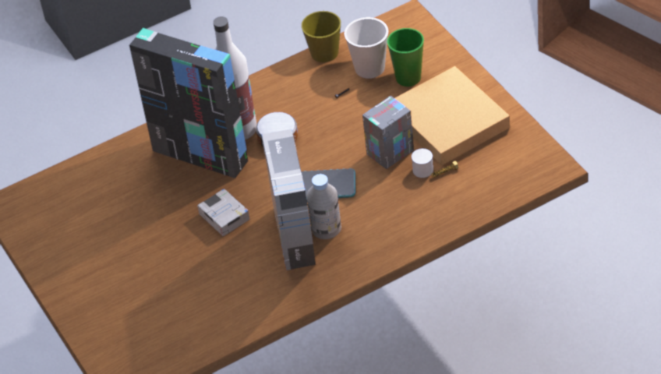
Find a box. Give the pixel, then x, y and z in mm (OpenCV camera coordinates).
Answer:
[288, 199], at (-78, 23, 3600)

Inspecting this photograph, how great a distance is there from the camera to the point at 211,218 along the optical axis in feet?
12.531

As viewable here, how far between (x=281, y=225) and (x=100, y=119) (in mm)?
1529

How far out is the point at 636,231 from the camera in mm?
4631

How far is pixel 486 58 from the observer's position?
5.095 m

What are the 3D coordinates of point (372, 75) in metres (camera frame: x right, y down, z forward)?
(0.089, -0.237, 4.090)

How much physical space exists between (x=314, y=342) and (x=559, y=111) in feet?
3.135

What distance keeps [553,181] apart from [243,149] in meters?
0.633

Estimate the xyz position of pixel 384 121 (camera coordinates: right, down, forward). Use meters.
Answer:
(0.109, -0.132, 3.839)

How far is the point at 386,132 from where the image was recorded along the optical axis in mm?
3836

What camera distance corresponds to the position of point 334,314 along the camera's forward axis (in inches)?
178.62

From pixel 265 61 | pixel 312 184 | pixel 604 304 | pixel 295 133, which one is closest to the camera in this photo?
pixel 312 184

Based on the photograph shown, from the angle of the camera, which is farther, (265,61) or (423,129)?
(265,61)

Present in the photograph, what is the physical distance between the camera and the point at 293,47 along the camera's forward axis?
17.033 feet

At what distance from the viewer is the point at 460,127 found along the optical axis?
392.0 centimetres

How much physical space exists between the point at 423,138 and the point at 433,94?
124 mm

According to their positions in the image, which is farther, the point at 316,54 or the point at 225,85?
the point at 316,54

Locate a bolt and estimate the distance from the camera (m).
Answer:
[446,169], 3.876 m

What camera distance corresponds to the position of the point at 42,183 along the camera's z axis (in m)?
3.966
